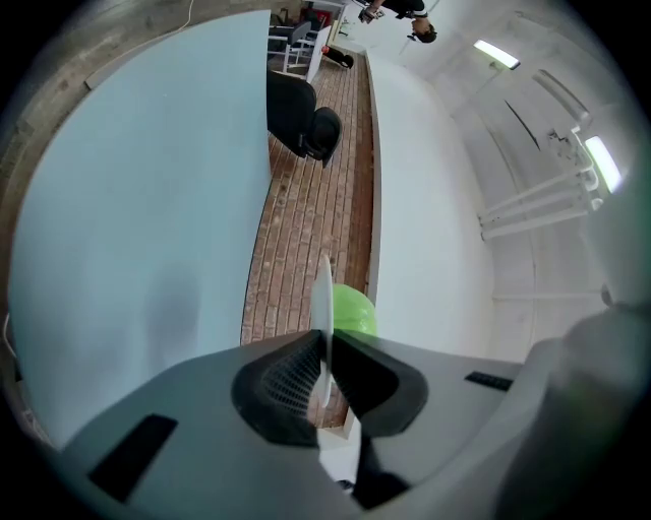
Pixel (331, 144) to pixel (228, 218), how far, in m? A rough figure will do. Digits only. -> 0.53
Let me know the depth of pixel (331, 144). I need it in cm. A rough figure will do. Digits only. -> 59
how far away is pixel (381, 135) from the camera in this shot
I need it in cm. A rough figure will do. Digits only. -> 96
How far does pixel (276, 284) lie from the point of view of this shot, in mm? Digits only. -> 757
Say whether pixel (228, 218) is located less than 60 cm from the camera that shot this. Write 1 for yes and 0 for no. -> 1
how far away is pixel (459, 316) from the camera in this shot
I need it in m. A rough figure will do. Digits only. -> 0.91
